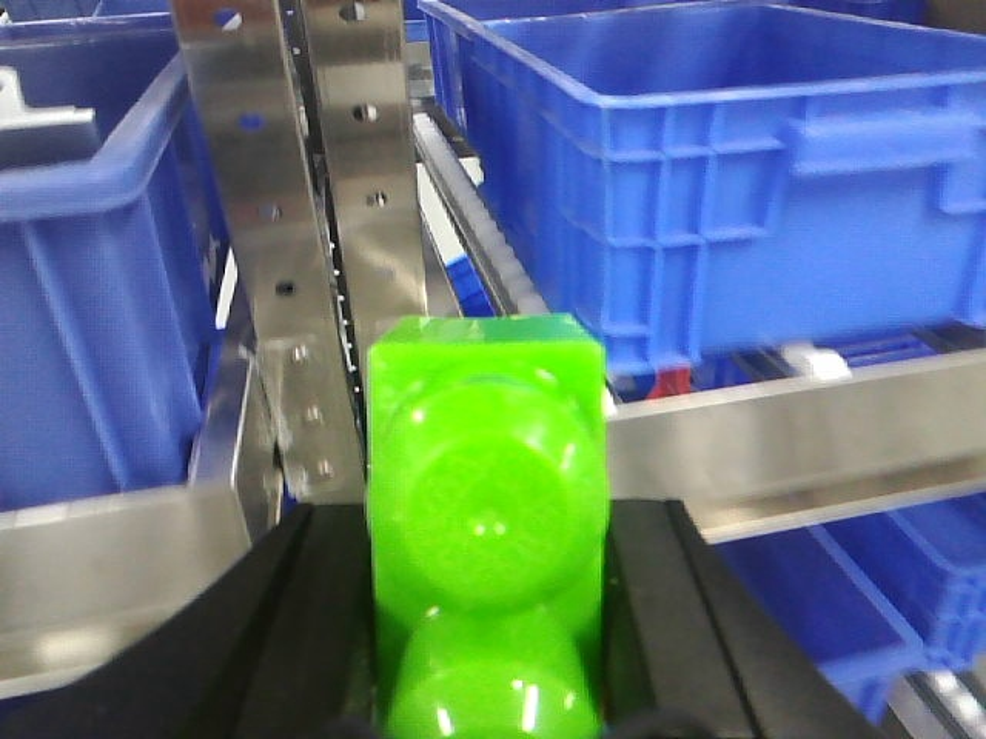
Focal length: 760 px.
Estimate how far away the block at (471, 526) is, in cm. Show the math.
Actual size ~ 3.0 cm
Endpoints: (368, 526), (607, 526)
Size in pixels = 607 - 368 = 239 px
Distance = focal length * actual size / size in pixels = 760 * 3.0 / 239 = 9.5 cm
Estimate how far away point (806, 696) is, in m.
0.072
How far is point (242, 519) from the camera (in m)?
0.381
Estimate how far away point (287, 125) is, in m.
0.391
